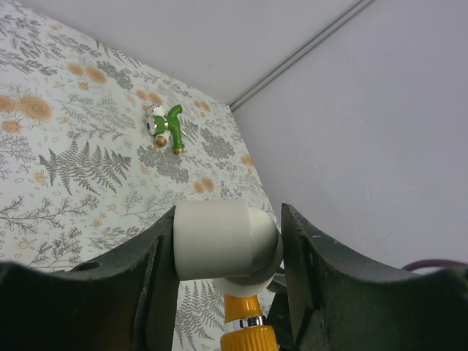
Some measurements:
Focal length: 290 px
[INFO] the white elbow fitting physical width: 0.047 m
[INFO] the white elbow fitting z-depth: 0.115 m
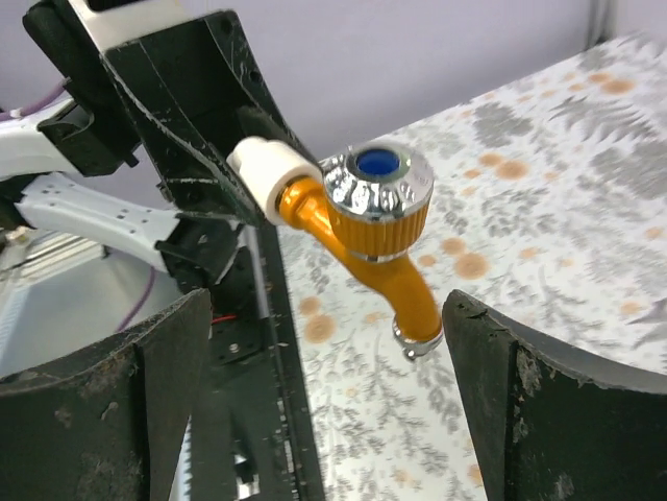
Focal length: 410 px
[INFO] the knob physical width: 0.037 m
[INFO] the knob z-depth: 0.133 m
